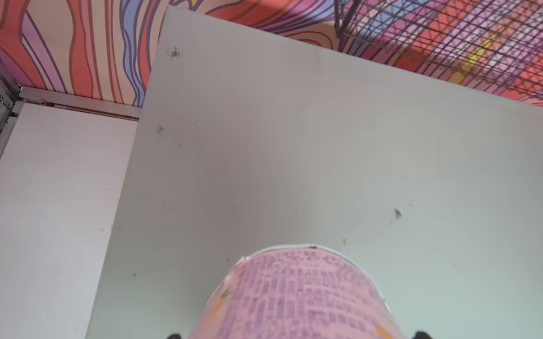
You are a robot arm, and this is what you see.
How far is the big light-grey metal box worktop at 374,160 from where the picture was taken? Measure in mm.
The big light-grey metal box worktop at 374,160 lies at roughly 212 millimeters from the camera.
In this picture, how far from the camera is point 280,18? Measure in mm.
The depth of point 280,18 is 435 millimeters.
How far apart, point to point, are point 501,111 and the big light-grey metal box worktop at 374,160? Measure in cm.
Going straight from point 501,111 to the big light-grey metal box worktop at 374,160 covers 15.9 centimeters.
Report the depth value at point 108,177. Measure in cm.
The depth of point 108,177 is 52.0 centimeters.
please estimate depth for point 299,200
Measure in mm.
In this image, the depth of point 299,200 is roughly 186 millimeters.
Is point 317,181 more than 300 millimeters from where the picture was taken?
no
